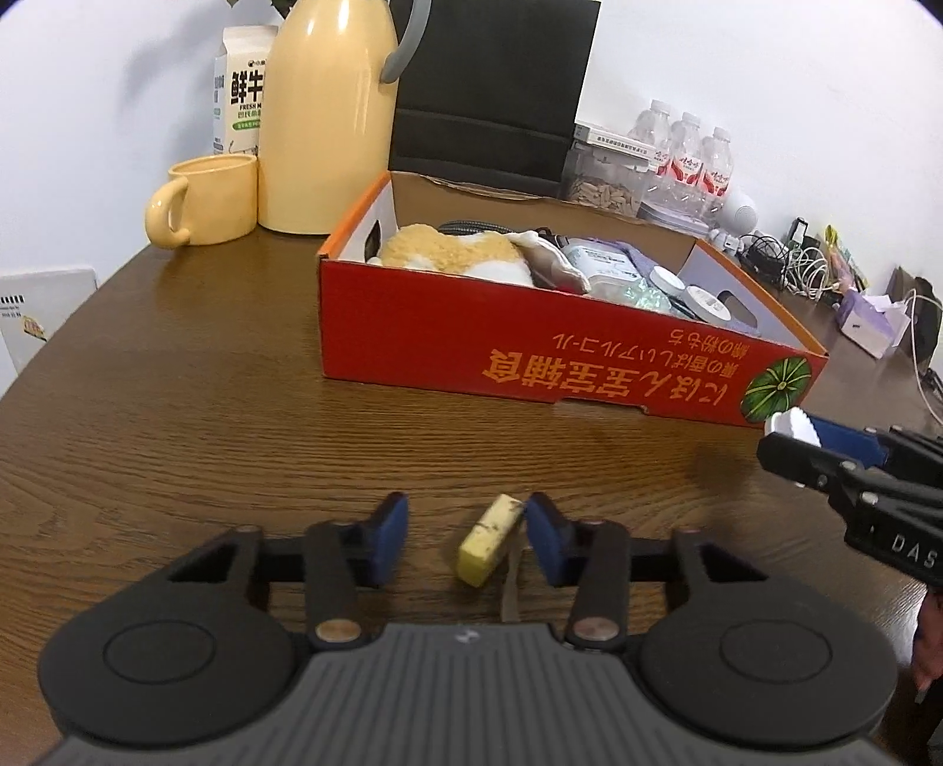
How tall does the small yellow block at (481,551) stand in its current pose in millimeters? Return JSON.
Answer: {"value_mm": 22}
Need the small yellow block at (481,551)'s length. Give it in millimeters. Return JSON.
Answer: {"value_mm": 37}
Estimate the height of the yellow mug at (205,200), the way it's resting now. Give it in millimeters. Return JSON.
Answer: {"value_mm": 76}
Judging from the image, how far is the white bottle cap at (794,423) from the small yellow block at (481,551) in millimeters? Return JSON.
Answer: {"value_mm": 160}
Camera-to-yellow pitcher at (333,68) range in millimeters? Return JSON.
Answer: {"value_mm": 299}
